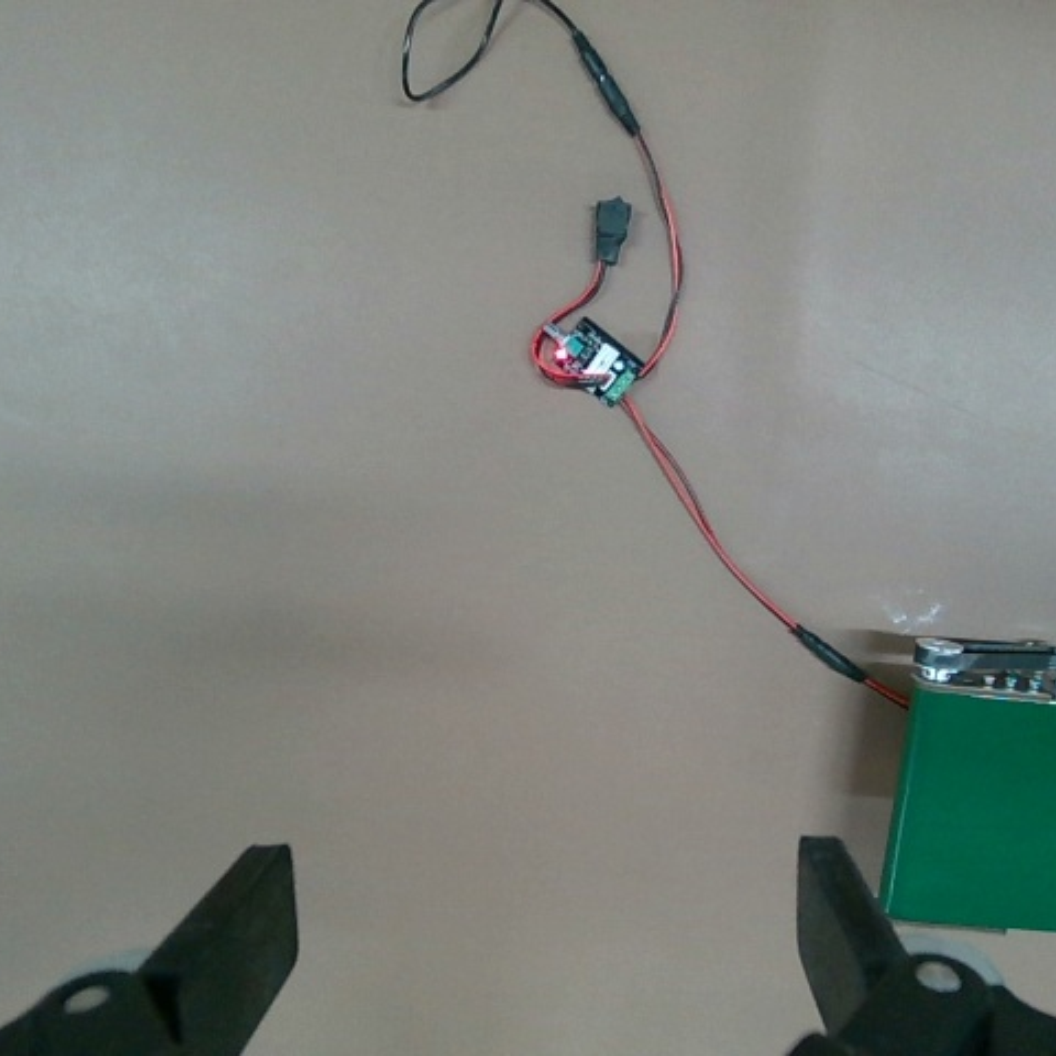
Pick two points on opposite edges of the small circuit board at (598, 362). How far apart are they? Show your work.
Actual span ≈ 4.8 cm
Edges: (569, 337), (627, 387)
Span in pixels = √((627 - 569)² + (387 - 337)²) = 77 px
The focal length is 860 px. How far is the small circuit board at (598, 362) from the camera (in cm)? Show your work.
Distance from the camera = focal length × actual span / span in pixels = 860 × 4.8 / 77 = 53.6 cm
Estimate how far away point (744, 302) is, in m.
0.540
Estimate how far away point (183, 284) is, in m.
0.529
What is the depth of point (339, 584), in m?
0.560
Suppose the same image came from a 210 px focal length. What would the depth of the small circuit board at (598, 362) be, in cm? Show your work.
Distance from the camera = focal length × actual span / span in pixels = 210 × 4.8 / 77 = 13.1 cm
